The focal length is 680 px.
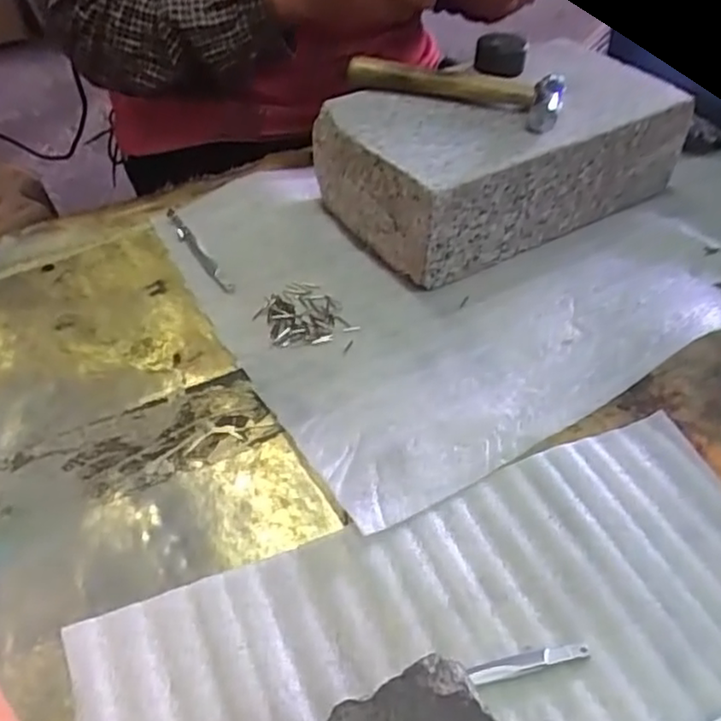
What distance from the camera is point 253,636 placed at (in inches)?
11.44

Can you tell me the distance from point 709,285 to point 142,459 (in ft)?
1.242

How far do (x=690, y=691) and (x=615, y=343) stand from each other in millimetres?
199

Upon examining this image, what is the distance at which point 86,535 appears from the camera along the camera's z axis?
0.326 meters

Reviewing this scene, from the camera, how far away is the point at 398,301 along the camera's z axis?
444 millimetres

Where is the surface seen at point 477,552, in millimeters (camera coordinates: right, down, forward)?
(56, 91, 323)

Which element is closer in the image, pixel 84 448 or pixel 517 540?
pixel 517 540

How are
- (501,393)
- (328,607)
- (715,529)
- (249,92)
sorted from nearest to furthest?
(328,607), (715,529), (501,393), (249,92)

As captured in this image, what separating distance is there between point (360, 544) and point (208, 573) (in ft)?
0.235

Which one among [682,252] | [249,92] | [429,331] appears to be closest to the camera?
[429,331]

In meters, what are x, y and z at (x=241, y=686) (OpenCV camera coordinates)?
(-0.049, 0.133, 0.276)

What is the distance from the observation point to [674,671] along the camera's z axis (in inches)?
11.12

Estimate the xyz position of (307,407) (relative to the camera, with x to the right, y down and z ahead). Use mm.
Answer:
(-29, 27, 380)

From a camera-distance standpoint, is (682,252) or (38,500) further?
(682,252)

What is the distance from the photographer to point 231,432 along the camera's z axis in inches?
14.64

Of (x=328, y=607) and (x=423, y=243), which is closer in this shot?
(x=328, y=607)

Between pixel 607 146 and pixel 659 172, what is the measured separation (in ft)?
0.294

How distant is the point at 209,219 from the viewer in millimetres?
514

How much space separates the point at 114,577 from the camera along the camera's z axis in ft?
1.022

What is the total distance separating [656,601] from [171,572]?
0.724ft

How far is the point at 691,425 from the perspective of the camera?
38.1cm

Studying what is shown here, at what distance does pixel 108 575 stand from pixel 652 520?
26.1cm

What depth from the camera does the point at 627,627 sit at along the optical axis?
296mm
